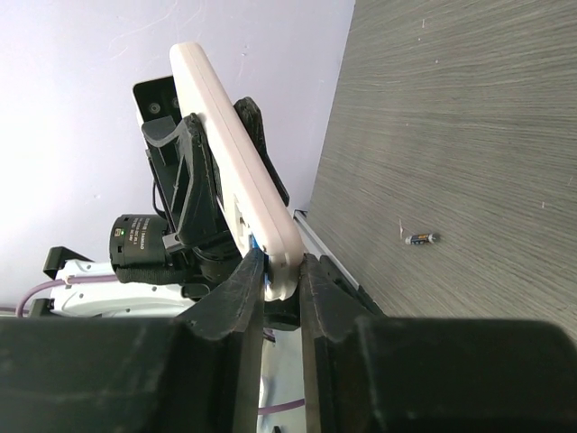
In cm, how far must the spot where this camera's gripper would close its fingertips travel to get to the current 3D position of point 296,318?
32.2

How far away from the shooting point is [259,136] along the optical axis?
0.541 ft

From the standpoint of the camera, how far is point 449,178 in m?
0.339

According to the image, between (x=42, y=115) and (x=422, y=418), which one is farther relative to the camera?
(x=42, y=115)

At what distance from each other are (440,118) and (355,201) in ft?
0.619

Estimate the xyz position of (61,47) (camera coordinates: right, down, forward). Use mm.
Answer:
(-380, -281, 582)

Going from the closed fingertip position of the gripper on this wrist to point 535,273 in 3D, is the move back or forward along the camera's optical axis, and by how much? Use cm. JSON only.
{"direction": "forward", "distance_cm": 9.6}

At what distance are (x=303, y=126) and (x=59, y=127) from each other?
447 mm

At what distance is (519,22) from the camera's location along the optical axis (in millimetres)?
283

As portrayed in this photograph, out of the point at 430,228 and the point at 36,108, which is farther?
the point at 36,108

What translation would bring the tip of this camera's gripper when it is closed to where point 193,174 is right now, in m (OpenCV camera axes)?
(-0.043, -0.038, 0.020)

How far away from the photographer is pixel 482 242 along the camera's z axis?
0.293 metres

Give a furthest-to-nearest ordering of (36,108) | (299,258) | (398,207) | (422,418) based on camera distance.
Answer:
(36,108)
(398,207)
(299,258)
(422,418)

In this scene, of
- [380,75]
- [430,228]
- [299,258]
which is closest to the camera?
[299,258]

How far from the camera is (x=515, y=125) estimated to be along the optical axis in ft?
0.906

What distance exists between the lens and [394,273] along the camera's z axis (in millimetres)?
406

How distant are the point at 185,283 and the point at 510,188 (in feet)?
0.914

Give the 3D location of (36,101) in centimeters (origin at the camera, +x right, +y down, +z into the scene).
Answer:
(-43.3, -19.6, 59.7)

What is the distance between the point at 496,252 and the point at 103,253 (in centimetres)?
69.2

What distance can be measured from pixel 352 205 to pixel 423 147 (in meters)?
0.165

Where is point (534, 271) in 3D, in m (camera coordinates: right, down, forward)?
(0.172, 0.039, 0.246)

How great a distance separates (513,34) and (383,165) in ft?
0.659

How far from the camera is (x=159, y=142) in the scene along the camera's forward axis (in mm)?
218

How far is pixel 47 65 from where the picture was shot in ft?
1.920

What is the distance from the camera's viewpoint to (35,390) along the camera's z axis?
30 mm

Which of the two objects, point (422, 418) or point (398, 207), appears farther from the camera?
point (398, 207)

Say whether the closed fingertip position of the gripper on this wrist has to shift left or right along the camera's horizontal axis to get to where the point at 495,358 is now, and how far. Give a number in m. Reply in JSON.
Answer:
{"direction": "right", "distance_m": 0.022}
